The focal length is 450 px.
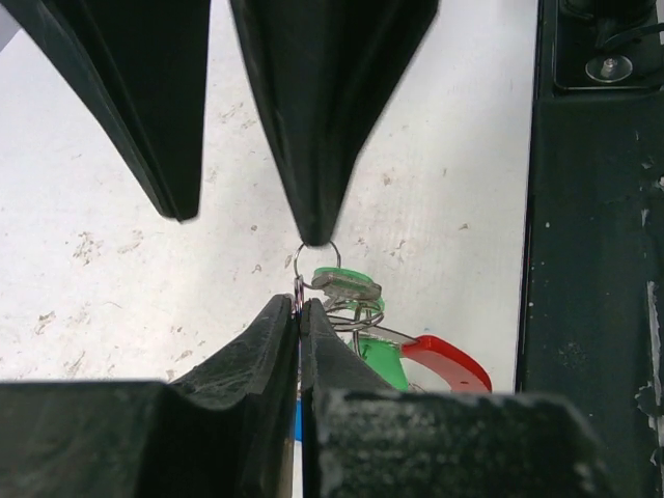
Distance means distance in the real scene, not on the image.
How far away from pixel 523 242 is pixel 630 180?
81 millimetres

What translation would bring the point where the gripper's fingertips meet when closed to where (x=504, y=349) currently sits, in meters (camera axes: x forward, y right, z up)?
(0.114, 0.111, -0.039)

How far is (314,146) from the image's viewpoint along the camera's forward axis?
4.13 inches

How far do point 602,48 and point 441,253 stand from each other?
210mm

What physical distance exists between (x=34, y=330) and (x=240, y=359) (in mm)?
344

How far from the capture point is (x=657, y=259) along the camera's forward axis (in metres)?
0.27

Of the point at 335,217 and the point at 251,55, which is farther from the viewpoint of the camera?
the point at 335,217

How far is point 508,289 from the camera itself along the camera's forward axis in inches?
11.02

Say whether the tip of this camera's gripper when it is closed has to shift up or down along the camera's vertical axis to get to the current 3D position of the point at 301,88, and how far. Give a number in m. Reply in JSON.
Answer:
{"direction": "up", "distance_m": 0.053}

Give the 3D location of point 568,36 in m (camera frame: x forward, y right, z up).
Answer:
(0.368, 0.190, 0.171)

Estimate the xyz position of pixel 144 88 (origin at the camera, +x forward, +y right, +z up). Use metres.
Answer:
(0.110, -0.047, 0.040)

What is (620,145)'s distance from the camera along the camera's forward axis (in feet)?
1.02

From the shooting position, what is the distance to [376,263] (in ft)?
1.02

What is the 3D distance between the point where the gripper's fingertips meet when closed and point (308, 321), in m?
0.03

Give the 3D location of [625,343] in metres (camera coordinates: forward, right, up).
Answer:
(0.249, 0.160, -0.052)

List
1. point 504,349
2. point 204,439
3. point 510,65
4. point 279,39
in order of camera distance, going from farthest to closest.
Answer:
point 510,65
point 504,349
point 279,39
point 204,439

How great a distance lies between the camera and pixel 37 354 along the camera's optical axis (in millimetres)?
337

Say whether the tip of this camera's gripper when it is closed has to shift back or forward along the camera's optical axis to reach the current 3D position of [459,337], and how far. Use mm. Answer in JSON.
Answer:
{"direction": "forward", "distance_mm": 123}

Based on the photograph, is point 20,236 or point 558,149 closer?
point 558,149

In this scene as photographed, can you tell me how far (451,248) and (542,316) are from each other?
0.07 m

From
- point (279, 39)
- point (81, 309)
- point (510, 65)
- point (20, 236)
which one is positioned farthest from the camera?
point (20, 236)

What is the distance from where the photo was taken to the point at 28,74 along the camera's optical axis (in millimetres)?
572

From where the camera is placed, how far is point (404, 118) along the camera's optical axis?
1.225 feet

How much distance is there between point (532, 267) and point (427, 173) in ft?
0.34

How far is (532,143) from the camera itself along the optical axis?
1.088 feet

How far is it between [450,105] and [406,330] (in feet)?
0.64

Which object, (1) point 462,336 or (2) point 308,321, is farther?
(1) point 462,336
